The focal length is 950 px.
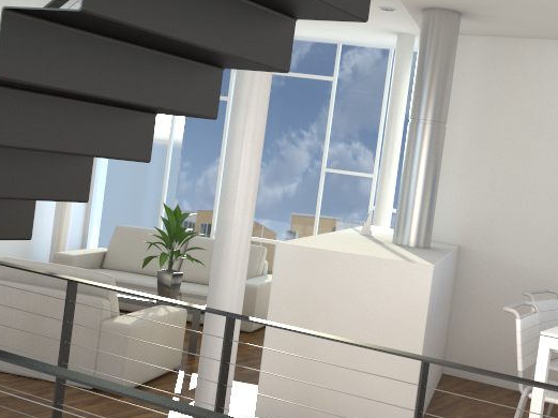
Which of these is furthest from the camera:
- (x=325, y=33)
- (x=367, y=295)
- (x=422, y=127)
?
(x=325, y=33)

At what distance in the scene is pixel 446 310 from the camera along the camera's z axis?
5.61 meters

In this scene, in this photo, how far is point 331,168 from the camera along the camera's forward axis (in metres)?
8.96

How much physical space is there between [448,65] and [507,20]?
0.46m

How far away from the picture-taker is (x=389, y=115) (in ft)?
25.5

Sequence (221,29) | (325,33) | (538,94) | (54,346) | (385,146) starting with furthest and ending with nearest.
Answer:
(325,33) → (385,146) → (538,94) → (54,346) → (221,29)

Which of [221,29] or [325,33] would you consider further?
[325,33]

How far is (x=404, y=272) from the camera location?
4.35 metres

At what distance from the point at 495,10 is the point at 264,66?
2711mm

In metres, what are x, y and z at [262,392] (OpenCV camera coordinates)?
(-0.07, 0.87, 4.53)

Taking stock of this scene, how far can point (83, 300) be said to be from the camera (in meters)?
4.69

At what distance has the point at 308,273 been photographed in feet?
14.7

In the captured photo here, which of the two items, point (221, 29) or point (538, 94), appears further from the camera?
point (538, 94)

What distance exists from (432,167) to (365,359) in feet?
4.63

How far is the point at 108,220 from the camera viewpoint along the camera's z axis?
31.3 feet

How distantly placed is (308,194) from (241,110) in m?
5.25

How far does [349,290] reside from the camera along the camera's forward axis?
4.42m

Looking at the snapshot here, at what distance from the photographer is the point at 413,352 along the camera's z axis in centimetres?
435

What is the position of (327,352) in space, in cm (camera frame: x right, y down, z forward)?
(23, 67, 445)

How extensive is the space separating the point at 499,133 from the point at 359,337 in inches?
85.7

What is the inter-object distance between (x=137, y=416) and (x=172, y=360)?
905 millimetres

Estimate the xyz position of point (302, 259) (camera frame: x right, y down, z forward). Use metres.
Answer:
(0.11, 0.24, 4.47)

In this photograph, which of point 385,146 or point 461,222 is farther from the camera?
point 385,146
